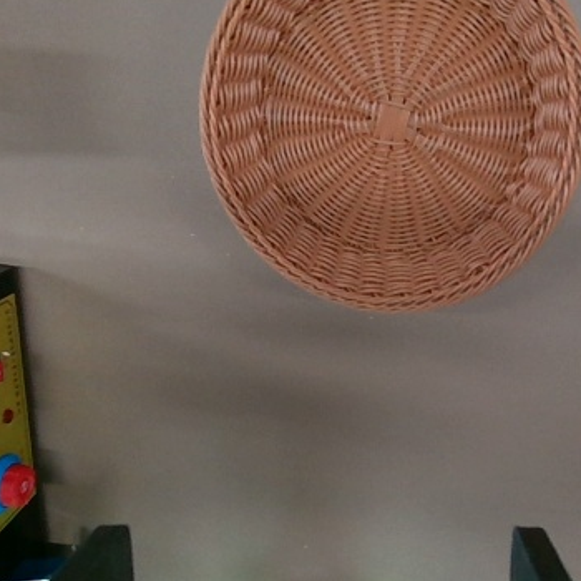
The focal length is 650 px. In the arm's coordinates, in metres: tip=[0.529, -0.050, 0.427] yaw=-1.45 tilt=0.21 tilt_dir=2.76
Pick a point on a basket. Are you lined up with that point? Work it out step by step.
Basket: at (397, 110)
Spot straight below the gripper: (405, 226)
Gap right in the picture ~ -0.007 m
Gap up in the picture ~ 0.094 m
Picture right, in the arm's axes = (cos(yaw), sin(yaw)) = (cos(-1.45), sin(-1.45)) = (0.121, -0.993)
Picture up, in the arm's axes = (-sin(yaw), cos(yaw)) = (0.993, 0.121)
Move = gap right * picture right + gap up * picture up = -0.007 * (0.121, -0.993) + 0.094 * (0.993, 0.121) = (0.092, 0.018) m
Goal = tip + move = (0.529, -0.050) + (0.092, 0.018) = (0.621, -0.032) m
Length of the move = sqrt(0.092**2 + 0.018**2) = 0.094 m
Lined up (within 0.02 m)? 0.094 >= 0.02, so no
